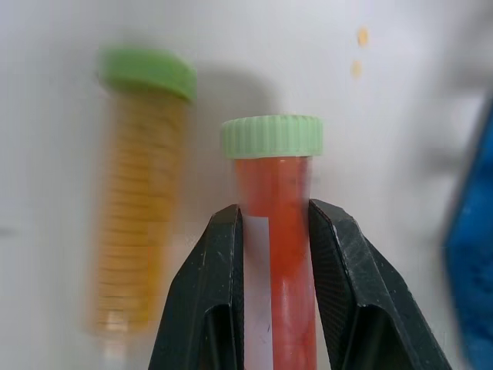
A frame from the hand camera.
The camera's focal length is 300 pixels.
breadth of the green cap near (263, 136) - 0.012m.
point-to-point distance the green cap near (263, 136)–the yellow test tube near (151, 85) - 0.052m.
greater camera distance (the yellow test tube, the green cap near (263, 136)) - The yellow test tube.
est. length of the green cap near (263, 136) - 0.031m.
